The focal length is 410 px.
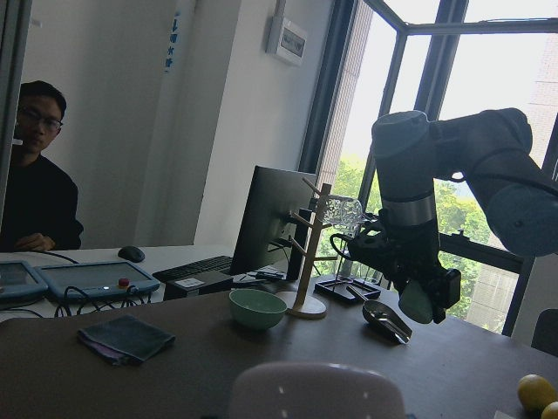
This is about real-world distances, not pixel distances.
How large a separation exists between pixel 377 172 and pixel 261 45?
2.414 metres

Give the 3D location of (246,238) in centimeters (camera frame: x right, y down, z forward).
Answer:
(-9.3, 7.6, 114.4)

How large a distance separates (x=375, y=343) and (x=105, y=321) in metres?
0.601

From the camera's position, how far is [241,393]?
12.2cm

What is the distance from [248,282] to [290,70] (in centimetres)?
211.9

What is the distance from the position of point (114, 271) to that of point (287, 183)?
1.996 feet

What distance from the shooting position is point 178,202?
2.762m

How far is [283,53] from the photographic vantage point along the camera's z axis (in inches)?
112.49

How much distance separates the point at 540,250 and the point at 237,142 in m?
2.423

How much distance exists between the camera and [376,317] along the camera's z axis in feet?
3.495

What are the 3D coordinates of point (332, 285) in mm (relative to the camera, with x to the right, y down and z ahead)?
(173, 238, 1322)

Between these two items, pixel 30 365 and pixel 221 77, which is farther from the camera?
pixel 221 77

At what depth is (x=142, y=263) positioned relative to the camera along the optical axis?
1.485 meters

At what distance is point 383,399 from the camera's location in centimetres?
11.6

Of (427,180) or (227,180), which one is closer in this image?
(427,180)

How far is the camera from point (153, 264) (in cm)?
150.0

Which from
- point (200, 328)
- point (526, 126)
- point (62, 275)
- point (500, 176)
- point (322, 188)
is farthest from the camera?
point (62, 275)

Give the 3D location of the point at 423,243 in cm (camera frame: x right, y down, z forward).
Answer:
(20.9, 4.7, 59.0)

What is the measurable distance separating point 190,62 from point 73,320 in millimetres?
2291

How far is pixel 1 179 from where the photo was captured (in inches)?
24.02

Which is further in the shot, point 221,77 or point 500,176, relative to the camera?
point 221,77

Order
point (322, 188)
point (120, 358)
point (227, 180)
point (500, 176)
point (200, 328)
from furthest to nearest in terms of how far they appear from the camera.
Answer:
point (227, 180)
point (322, 188)
point (200, 328)
point (120, 358)
point (500, 176)

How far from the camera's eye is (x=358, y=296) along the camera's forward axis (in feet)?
4.084
